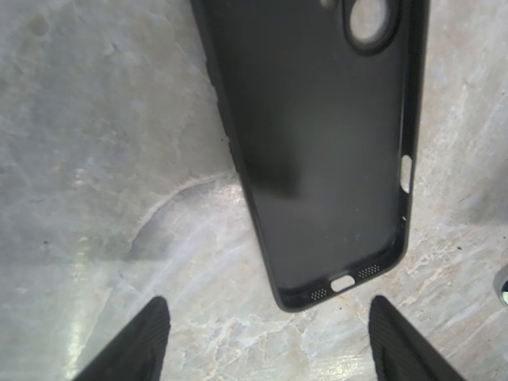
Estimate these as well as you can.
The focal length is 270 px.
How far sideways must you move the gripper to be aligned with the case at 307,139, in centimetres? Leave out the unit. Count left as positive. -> -1.7
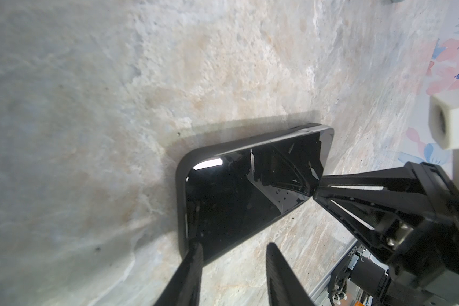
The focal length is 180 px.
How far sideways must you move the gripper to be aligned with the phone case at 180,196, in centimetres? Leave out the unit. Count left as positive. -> 2.6
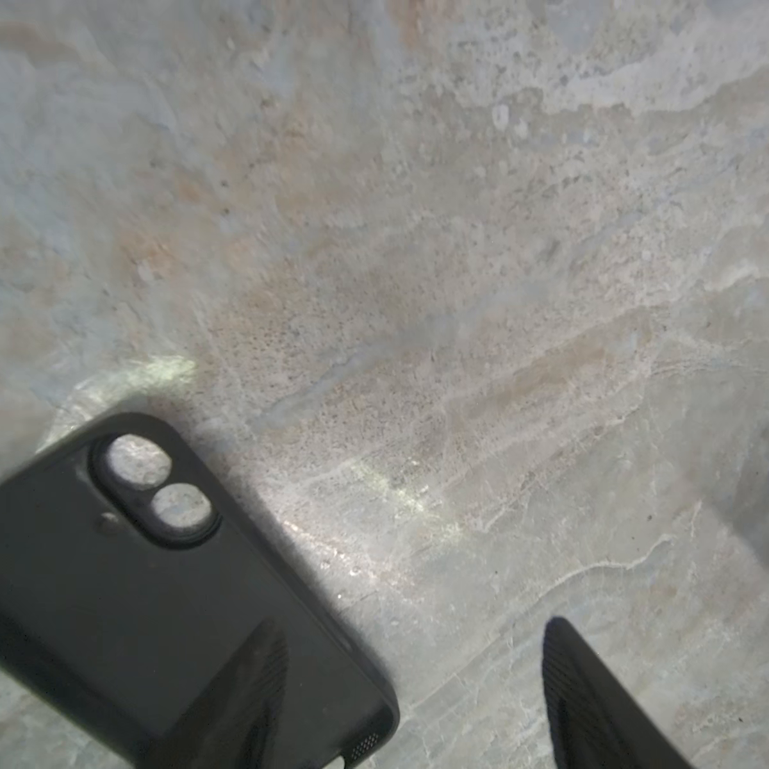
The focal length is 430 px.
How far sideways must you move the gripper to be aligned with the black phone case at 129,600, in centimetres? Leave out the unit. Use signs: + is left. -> 8.5
